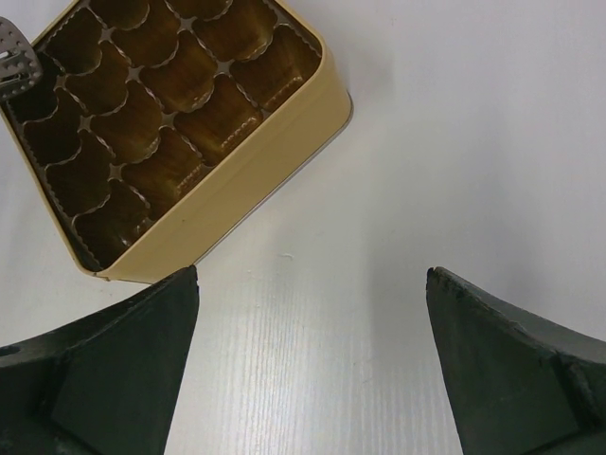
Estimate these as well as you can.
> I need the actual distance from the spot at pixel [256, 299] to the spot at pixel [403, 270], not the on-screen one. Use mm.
~90mm.
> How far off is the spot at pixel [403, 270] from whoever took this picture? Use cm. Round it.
~23cm.
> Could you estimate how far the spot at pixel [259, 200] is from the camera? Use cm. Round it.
~26cm.
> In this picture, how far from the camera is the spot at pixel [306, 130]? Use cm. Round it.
~23cm.
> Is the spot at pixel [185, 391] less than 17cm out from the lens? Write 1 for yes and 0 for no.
0
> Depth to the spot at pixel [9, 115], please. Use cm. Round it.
~28cm.
